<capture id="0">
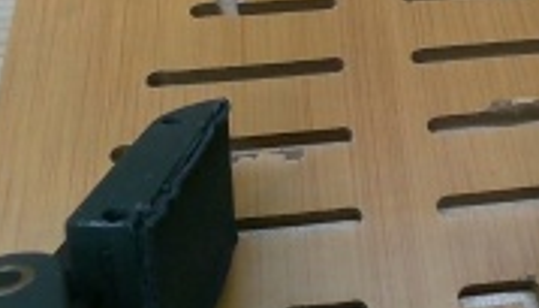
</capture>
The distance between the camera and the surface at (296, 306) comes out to 0.105 m.
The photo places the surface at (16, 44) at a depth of 0.134 m.
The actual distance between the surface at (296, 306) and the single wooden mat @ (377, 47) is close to 0.052 m.
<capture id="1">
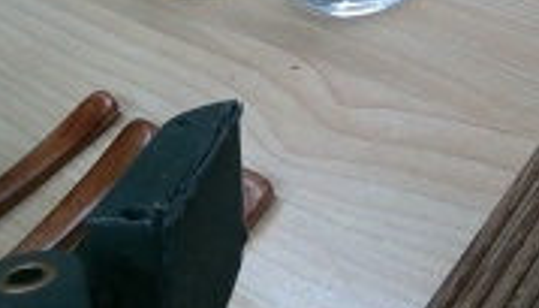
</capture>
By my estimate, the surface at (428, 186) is 0.197 m from the camera.
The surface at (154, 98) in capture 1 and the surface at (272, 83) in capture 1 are 0.046 m apart.
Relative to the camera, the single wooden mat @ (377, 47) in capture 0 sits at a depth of 0.126 m.
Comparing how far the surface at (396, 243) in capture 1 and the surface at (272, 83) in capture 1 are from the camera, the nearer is the surface at (396, 243) in capture 1.
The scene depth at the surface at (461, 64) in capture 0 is 0.122 m.
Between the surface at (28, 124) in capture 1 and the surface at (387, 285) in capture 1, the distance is 0.158 m.
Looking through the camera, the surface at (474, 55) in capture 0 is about 0.122 m away.
